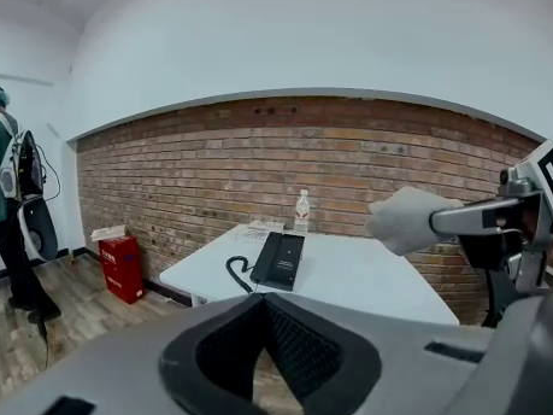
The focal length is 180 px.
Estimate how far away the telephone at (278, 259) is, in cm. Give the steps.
Physical size ≈ 11.6 cm
Endpoints: (259, 254), (298, 264)
Apparent size = √((298 - 259)² + (264 - 254)²) = 40 px
Depth = focal length · physical size / apparent size = 180 · 11.6 / 40 = 52.2 cm
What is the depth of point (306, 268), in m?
0.572
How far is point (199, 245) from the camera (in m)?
1.170
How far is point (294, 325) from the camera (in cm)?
7.4
